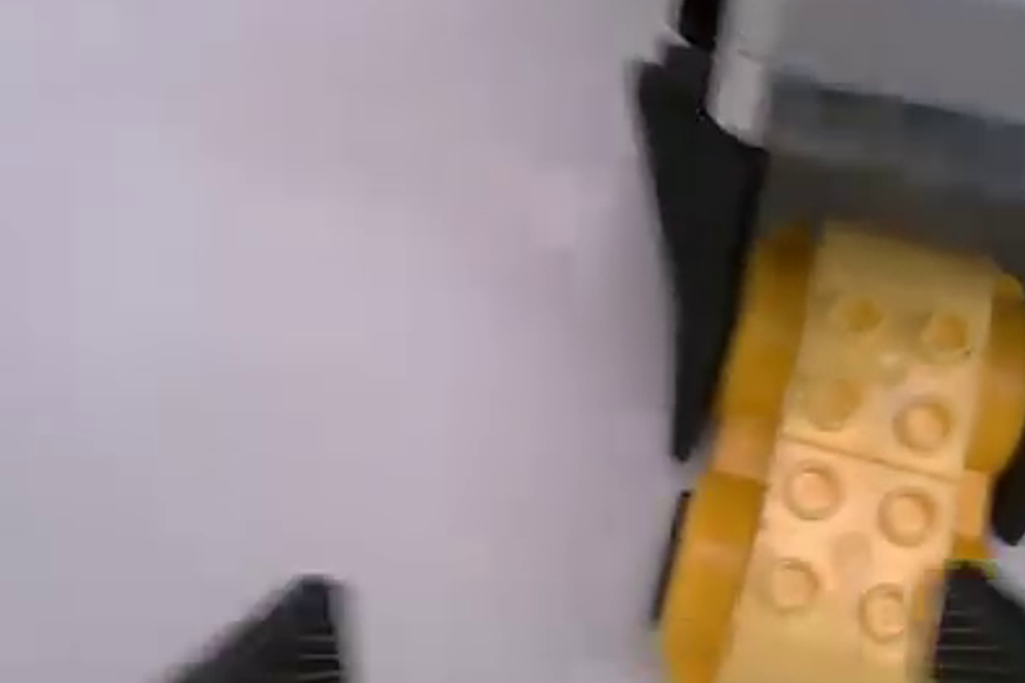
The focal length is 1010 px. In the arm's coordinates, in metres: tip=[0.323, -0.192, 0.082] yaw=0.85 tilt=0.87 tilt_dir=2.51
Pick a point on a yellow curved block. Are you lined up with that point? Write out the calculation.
Yellow curved block: pixel (881, 376)
Spot straight below the gripper: (696, 658)
Offset right in the picture ≈ 0.034 m
Offset up in the picture ≈ 0.046 m
Picture right, in the arm's axes = (cos(yaw), sin(yaw)) = (cos(0.85), sin(0.85)) = (0.660, 0.751)
Picture up, in the arm's axes = (-sin(yaw), cos(yaw)) = (-0.751, 0.660)
Move = offset right · picture right + offset up · picture up = 0.034 · (0.660, 0.751) + 0.046 · (-0.751, 0.660) = (-0.012, 0.056) m
New position = tip + move = (0.323, -0.192) + (-0.012, 0.056) = (0.311, -0.136) m
Distance to move = √((-0.012)² + 0.056²) = 0.057 m
Lined up (within 0.02 m)? 0.057 ≥ 0.02, so no
